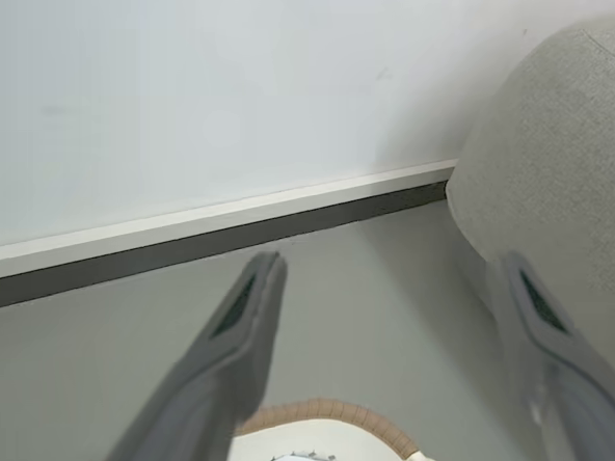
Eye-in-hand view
the dark baseboard at (126, 261) camera range = 53.6 cm
the point at (70, 188) z-depth = 45.6 cm
measured depth of the point at (542, 222) = 42.3 cm
distance from camera to the point at (99, 239) = 49.1 cm
the point at (406, 457) distance from viewpoint = 30.2 cm
camera depth of the point at (52, 324) = 49.6 cm
far object the point at (28, 350) vs the point at (562, 50) = The point at (28, 350)
